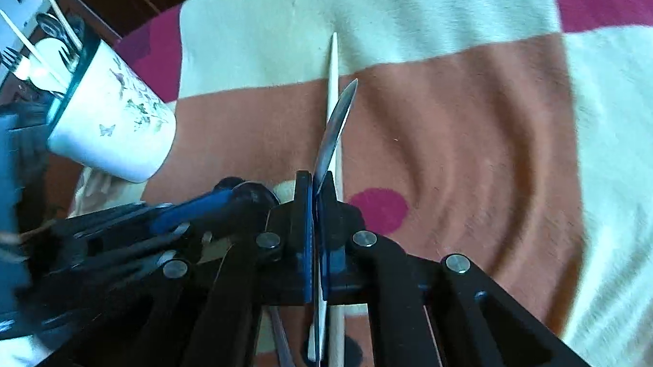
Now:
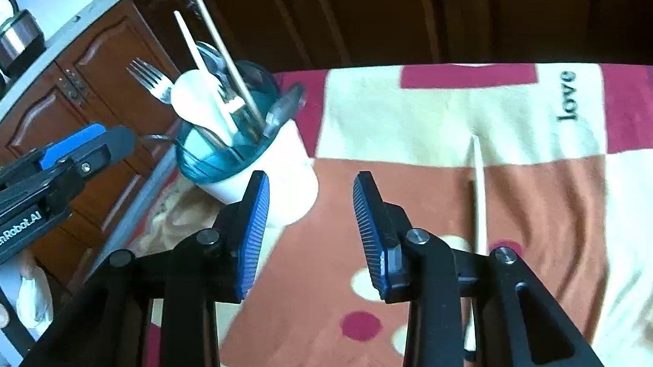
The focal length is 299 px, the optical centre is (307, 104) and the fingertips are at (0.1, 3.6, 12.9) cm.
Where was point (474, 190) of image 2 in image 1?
[327, 108]
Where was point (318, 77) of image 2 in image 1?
[174, 13]
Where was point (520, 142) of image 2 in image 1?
[399, 29]
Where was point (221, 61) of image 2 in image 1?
[59, 23]
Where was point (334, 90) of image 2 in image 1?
[186, 21]
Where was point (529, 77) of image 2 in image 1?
out of view
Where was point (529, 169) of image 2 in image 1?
[417, 68]
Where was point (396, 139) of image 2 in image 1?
[242, 59]
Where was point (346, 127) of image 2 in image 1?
[198, 58]
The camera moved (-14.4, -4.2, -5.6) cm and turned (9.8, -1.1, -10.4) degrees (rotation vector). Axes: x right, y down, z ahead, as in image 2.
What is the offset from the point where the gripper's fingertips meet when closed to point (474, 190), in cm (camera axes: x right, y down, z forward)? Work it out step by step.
In image 1: (327, 108)
Lens distortion: too large to triangulate
Estimated depth ≈ 24.4 cm
Right of the camera ≈ 15.9 cm
Down from the camera ≈ 8.2 cm
Offset = (right, down, depth) - fingertips = (15.9, 8.2, 24.4) - (0.1, 3.6, 12.9) = (15.8, 4.6, 11.5) cm
Between the fingers? no
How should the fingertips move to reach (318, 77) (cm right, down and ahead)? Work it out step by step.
In image 1: (174, 13)
Lens distortion: too large to triangulate
Estimated depth ≈ 38.2 cm
Right of the camera = (x - centre x) × depth / focal length = (318 - 307) × 38.2 / 299 = 1.4 cm
Down from the camera = (y - centre y) × depth / focal length = (77 - 104) × 38.2 / 299 = -3.4 cm
Offset = (right, down, depth) - fingertips = (1.4, -3.4, 38.2) - (0.1, 3.6, 12.9) = (1.3, -7.0, 25.3) cm
Between the fingers? no
